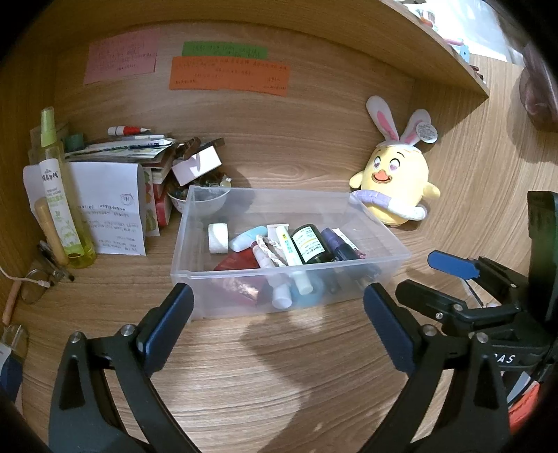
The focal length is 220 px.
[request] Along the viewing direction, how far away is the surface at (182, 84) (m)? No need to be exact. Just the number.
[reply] 0.27
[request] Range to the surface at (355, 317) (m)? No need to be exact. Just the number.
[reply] 0.23
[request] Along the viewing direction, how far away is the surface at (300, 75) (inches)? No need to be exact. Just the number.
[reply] 13
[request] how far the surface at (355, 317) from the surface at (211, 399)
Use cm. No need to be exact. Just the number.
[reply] 18
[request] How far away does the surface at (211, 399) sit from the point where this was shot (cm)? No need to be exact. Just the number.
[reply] 13
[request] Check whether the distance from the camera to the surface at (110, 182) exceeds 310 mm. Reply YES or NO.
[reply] NO.
